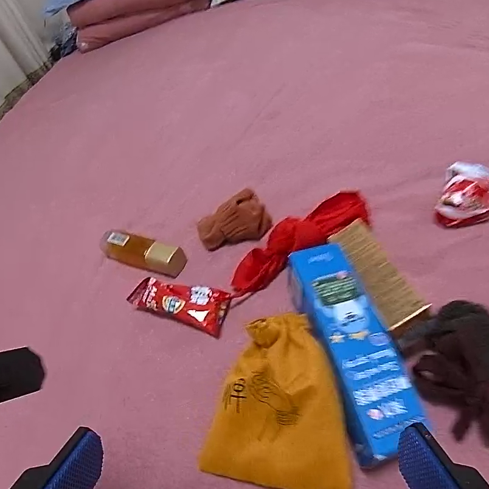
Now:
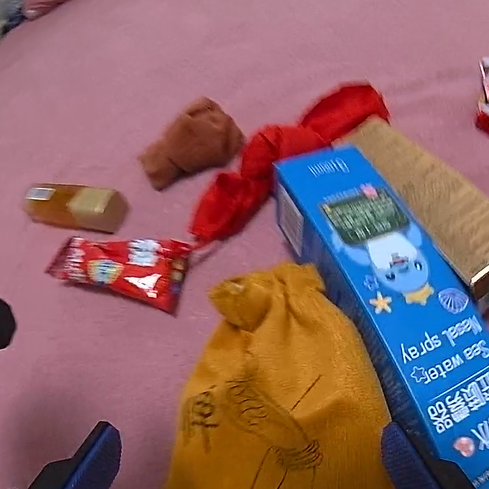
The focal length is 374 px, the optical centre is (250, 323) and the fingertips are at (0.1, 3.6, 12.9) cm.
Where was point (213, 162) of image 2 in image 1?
[250, 237]
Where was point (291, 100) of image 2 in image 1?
[306, 192]
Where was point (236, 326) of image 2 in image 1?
[259, 344]
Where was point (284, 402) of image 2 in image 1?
[282, 384]
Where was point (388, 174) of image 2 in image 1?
[355, 262]
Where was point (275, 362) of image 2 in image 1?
[279, 364]
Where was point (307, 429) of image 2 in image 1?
[293, 400]
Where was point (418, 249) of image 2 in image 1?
[364, 310]
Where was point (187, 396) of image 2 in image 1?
[228, 381]
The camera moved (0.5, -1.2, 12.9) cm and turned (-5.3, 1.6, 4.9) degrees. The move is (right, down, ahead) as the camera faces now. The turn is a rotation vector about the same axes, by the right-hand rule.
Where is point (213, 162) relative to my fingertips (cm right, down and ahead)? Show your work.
Same point in image 1: (250, 237)
Lens distortion: too large to triangulate
Estimated depth: about 24.7 cm
Right of the camera: about -2.6 cm
Down from the camera: about -11.5 cm
Offset = (right, down, depth) - fingertips = (-2.6, -11.5, 24.7) - (0.1, 3.6, 12.9) = (-2.7, -15.1, 11.8) cm
Between the fingers? no
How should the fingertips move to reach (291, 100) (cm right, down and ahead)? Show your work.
Same point in image 1: (306, 192)
Lens distortion: too large to triangulate
Estimated depth: about 25.8 cm
Right of the camera: about 3.2 cm
Down from the camera: about -17.8 cm
Offset = (right, down, depth) - fingertips = (3.2, -17.8, 25.8) - (0.1, 3.6, 12.9) = (3.1, -21.4, 12.9) cm
Between the fingers? no
